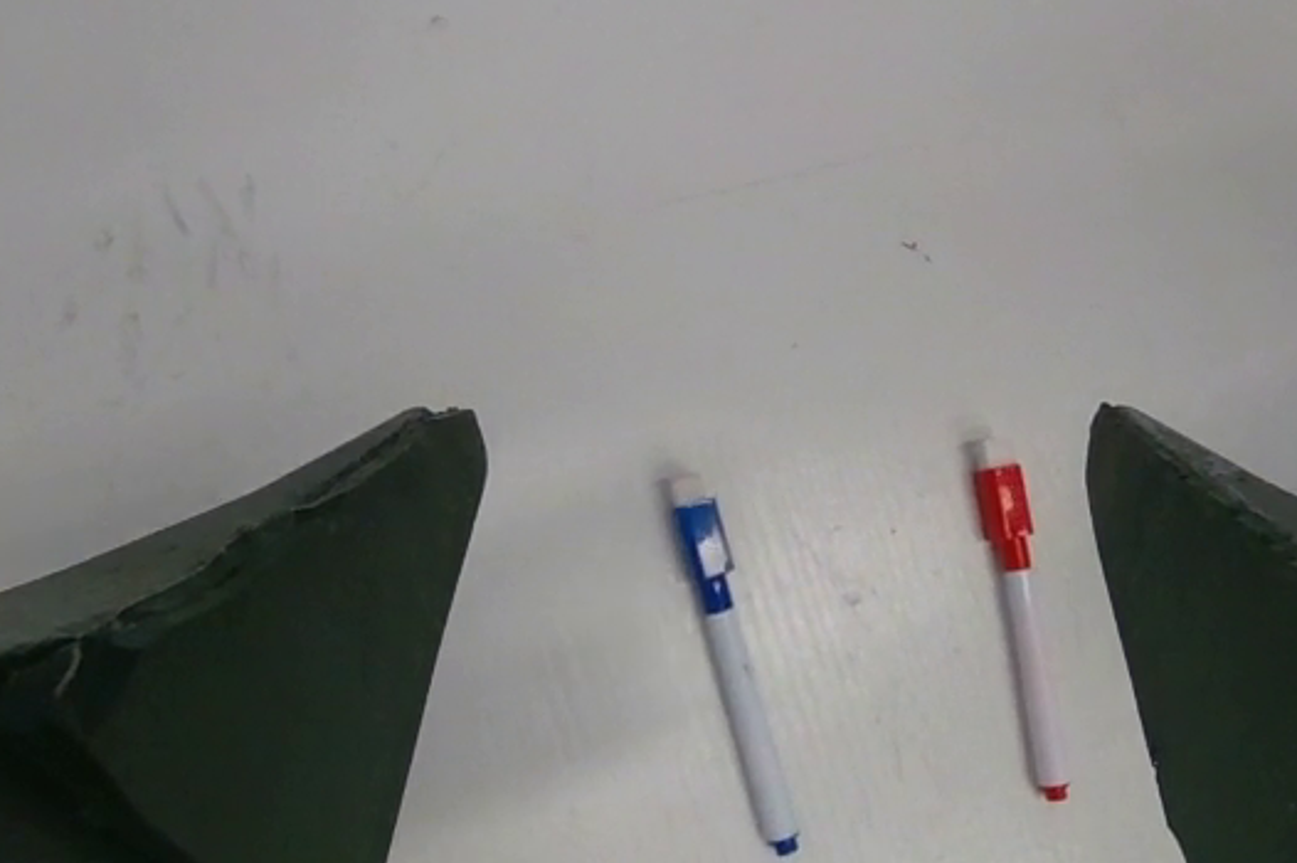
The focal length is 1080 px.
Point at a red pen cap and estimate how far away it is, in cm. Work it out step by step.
Position in the image: (1002, 489)
Edges: (990, 441), (1016, 570)
Size in pixels = √((1016 − 990)² + (570 − 441)²) = 132 px
Real size ≈ 4.2 cm
Depth = focal length × real size / size in pixels = 1080 × 4.2 / 132 = 34.4 cm
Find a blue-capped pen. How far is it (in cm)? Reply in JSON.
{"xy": [706, 543], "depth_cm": 31.4}
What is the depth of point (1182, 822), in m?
0.116
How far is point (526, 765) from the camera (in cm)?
29.4
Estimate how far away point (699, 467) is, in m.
0.328
